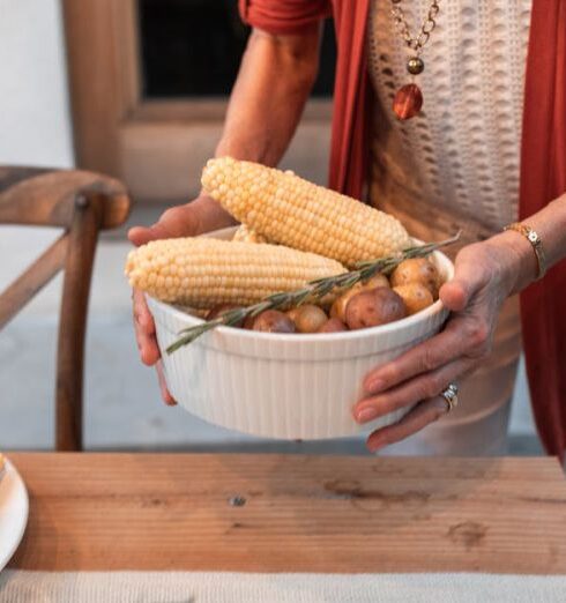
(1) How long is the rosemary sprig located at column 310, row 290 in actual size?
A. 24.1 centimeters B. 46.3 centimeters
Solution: A
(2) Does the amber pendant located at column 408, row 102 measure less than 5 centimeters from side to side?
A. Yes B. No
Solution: A
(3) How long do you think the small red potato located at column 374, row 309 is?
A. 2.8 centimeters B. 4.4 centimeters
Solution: B
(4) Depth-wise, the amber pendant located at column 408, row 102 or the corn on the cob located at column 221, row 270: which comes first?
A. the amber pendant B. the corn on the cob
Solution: B
